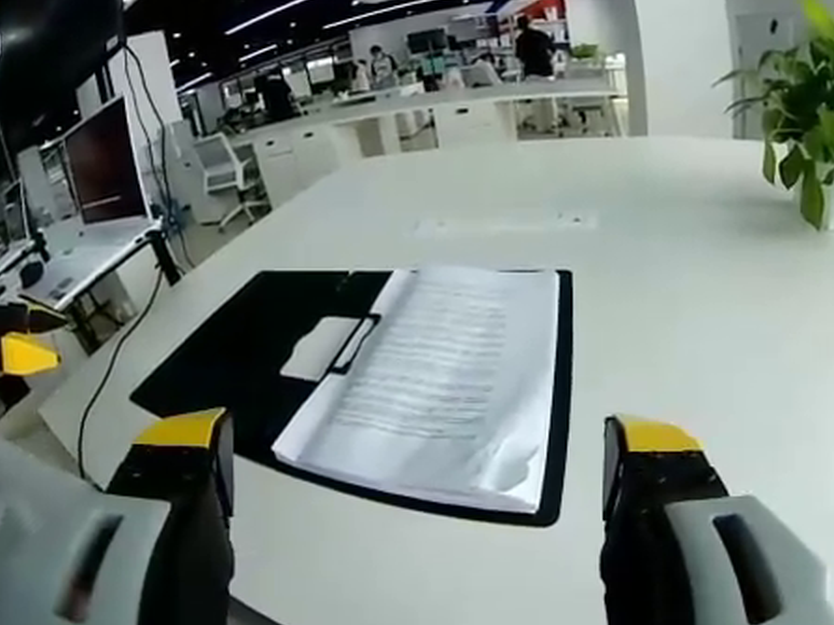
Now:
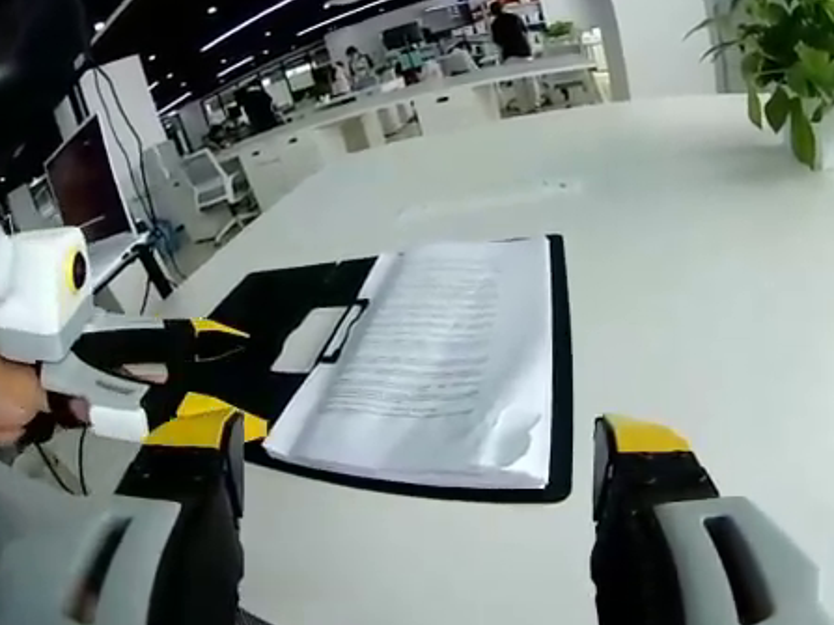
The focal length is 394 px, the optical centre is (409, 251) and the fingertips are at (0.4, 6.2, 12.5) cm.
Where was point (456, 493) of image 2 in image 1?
[456, 511]
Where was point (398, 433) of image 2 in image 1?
[404, 450]
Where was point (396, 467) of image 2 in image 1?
[401, 482]
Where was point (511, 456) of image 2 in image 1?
[509, 482]
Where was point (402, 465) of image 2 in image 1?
[406, 481]
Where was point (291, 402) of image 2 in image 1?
[301, 409]
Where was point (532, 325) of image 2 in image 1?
[537, 359]
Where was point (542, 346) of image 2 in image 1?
[544, 380]
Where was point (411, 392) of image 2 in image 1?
[419, 412]
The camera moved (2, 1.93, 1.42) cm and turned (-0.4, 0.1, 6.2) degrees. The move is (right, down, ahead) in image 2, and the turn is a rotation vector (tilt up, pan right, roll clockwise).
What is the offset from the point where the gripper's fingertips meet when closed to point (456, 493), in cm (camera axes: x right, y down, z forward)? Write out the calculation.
Match in image 1: (456, 511)
Lens distortion: too large to triangulate
Depth ≈ 21.1 cm
Right of the camera ≈ 2.9 cm
Down from the camera ≈ 15.1 cm
From the fingertips = (right, down, depth) - fingertips = (2.9, 15.1, 21.1) - (0.4, 6.2, 12.5) = (2.5, 8.9, 8.6) cm
Between the fingers? no
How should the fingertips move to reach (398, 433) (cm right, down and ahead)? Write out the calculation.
Match in image 1: (404, 450)
Lens distortion: too large to triangulate
Depth ≈ 25.6 cm
Right of the camera ≈ -0.8 cm
Down from the camera ≈ 12.8 cm
From the fingertips = (right, down, depth) - fingertips = (-0.8, 12.8, 25.6) - (0.4, 6.2, 12.5) = (-1.2, 6.6, 13.1) cm
Between the fingers? no
